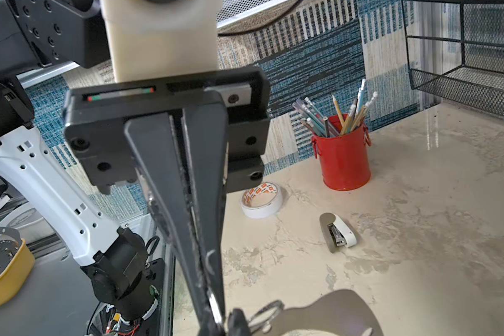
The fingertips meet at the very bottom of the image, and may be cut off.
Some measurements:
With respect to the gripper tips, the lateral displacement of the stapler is 7.1 in to the right.
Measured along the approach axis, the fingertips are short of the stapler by 11.8 in.
